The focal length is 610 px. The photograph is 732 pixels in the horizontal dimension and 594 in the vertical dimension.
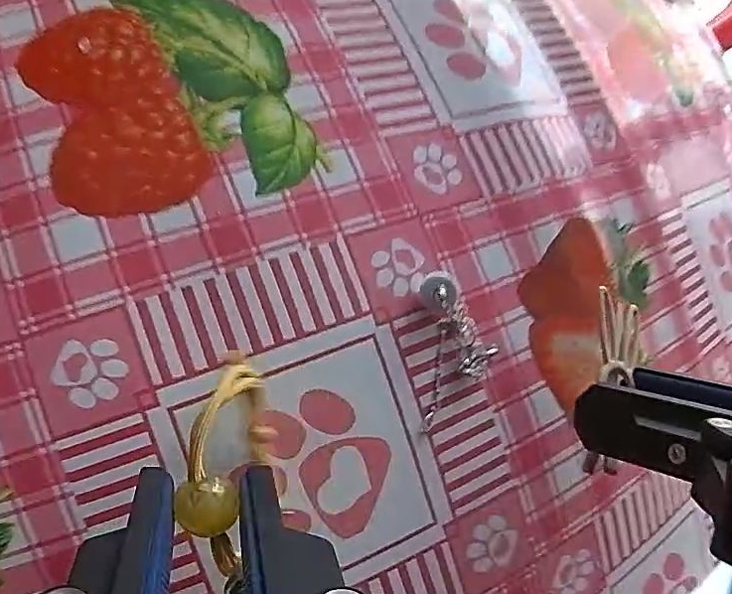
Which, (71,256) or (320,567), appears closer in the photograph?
(320,567)

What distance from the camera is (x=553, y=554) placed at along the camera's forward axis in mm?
196

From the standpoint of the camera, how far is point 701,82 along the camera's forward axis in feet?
1.047

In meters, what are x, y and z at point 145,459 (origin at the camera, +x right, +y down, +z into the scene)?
(-0.056, 0.042, 0.147)

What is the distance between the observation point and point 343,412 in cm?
17.4

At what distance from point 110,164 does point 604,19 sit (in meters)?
0.260

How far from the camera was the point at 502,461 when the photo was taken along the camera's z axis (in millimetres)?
194

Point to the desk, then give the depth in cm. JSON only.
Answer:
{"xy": [103, 97], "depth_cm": 16.3}

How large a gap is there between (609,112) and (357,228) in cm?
15.3

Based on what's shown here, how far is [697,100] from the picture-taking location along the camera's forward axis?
30.9 centimetres

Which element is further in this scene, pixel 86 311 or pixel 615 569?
pixel 615 569

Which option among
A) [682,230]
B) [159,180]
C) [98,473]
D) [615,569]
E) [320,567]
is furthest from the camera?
[682,230]

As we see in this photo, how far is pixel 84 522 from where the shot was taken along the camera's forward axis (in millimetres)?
137

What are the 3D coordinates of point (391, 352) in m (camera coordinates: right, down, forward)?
(0.008, 0.016, 0.184)

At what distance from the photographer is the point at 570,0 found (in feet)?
0.899

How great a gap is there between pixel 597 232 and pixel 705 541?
0.148 meters

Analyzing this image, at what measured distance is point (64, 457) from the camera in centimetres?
13.8
